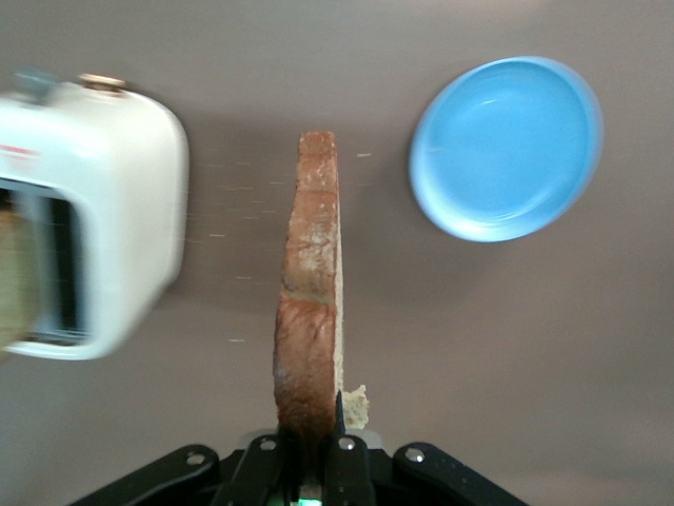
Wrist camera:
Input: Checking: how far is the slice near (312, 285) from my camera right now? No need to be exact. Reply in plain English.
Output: The scene depth at the slice near (312, 285) is 124 millimetres.
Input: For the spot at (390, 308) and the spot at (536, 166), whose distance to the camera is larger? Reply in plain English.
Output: Between the spot at (390, 308) and the spot at (536, 166), the object deeper in the scene is the spot at (390, 308).
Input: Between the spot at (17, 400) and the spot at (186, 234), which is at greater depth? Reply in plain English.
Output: Checking the spot at (17, 400) against the spot at (186, 234), the farther from the camera turns out to be the spot at (17, 400).
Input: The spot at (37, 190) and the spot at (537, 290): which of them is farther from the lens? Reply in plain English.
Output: Of the spot at (37, 190) and the spot at (537, 290), the more distant from the viewpoint is the spot at (537, 290).
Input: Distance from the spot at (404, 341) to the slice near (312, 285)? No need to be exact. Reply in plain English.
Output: A string stretched from the slice near (312, 285) to the spot at (404, 341) would measure 476 millimetres.
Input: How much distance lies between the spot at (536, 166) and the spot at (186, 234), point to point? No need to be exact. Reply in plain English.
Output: Measured point to point, the spot at (536, 166) and the spot at (186, 234) are 418 millimetres apart.
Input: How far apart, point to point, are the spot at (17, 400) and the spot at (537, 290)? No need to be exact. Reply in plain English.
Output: The Euclidean distance from the spot at (17, 400) to the spot at (537, 290) measures 760 millimetres.
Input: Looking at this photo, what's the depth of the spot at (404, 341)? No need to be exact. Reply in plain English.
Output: From the viewpoint of this photo, the spot at (404, 341) is 576 millimetres away.
